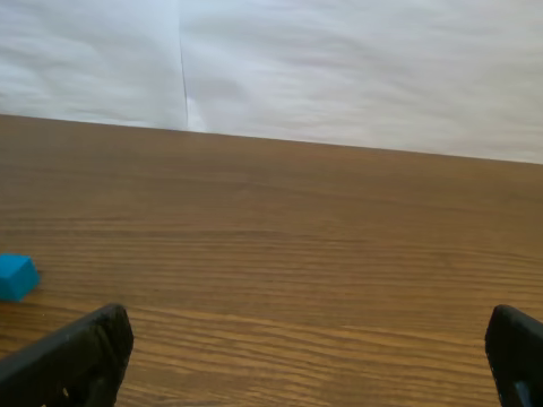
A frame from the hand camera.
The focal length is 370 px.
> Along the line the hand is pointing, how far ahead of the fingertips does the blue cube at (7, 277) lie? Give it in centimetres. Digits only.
15.5
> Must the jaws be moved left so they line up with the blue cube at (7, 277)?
Yes
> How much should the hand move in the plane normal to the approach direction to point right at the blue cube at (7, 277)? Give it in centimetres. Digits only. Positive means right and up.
(-24.4, -11.6)
